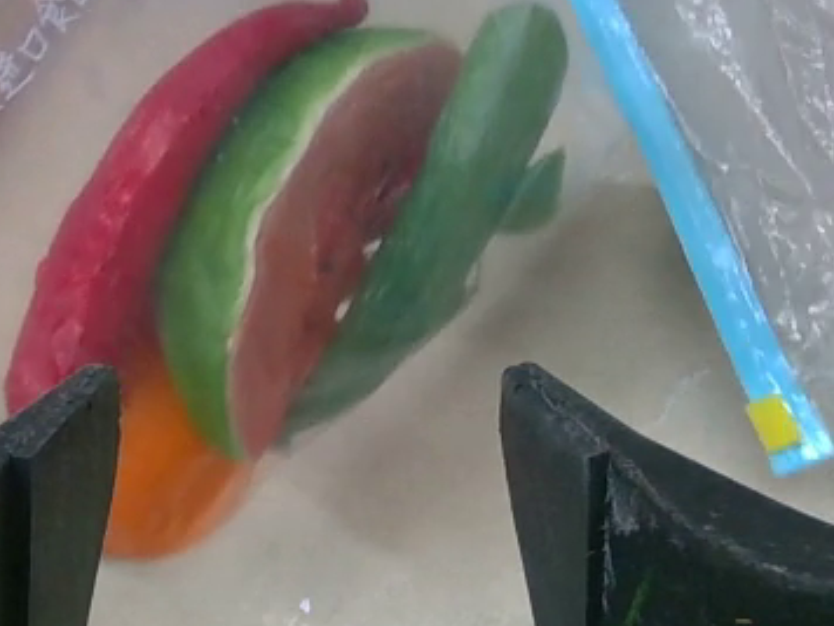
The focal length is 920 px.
Q: Suppose the red chili at (90,308) is dragged straight away from the watermelon slice at (308,179). Which way does it move in the camera's view, left or right?
A: left
Q: If the red chili at (90,308) rolls and bumps the watermelon slice at (308,179), does the watermelon slice at (308,179) get pushed right or left as the camera sees it?
A: right
Q: Suppose you tipped the photo onto its side so its top edge faced right. Which of the watermelon slice at (308,179) or the red chili at (90,308) would sit nearer the right edge?
A: the watermelon slice
